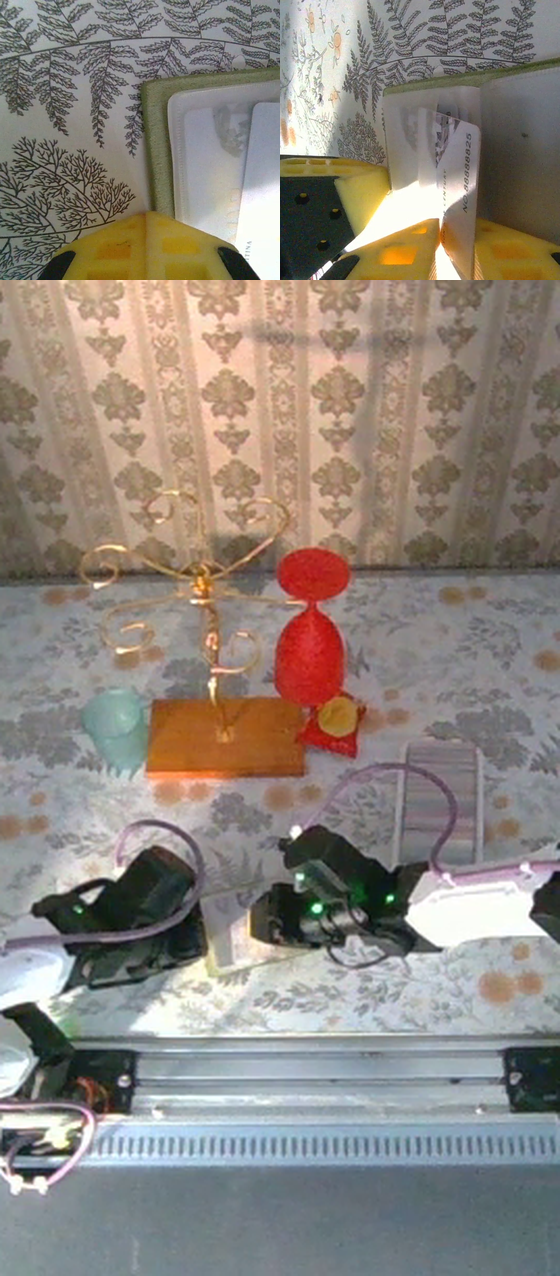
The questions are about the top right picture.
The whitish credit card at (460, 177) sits 2.8 centimetres from the gripper's fingertips.
